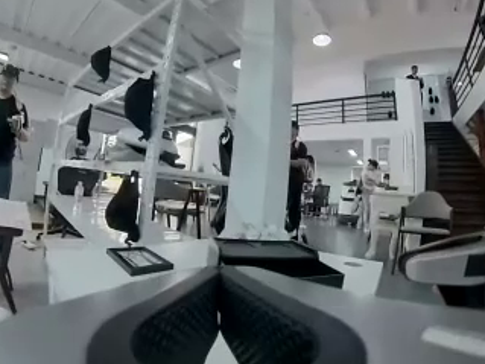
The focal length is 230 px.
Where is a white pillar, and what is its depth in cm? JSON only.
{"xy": [263, 104], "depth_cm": 110.1}
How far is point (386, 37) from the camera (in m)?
4.840
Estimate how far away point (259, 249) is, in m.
0.543
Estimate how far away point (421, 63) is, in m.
4.691
